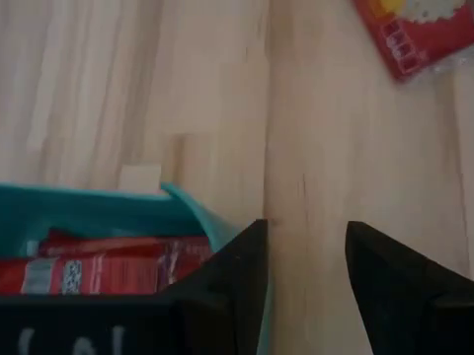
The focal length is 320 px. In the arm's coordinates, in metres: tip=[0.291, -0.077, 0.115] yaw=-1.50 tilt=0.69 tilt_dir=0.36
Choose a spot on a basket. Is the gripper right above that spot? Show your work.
Basket: at (81, 213)
Going straight down, the gripper lands at: (336, 259)
Gap right in the image ~ -0.186 m
Gap up in the image ~ 0.034 m
Image right, in the arm's axes = (cos(yaw), sin(yaw)) = (cos(-1.50), sin(-1.50)) = (0.071, -0.997)
Image up, in the arm's axes = (-sin(yaw), cos(yaw)) = (0.997, 0.071)
Move = gap right * image right + gap up * image up = -0.186 * (0.071, -0.997) + 0.034 * (0.997, 0.071) = (0.021, 0.188) m
Target = tip + move = (0.291, -0.077) + (0.021, 0.188) = (0.312, 0.111) m
Distance to move = sqrt(0.021**2 + 0.188**2) = 0.189 m
Lined up (within 0.02 m)? 0.189 >= 0.02, so no
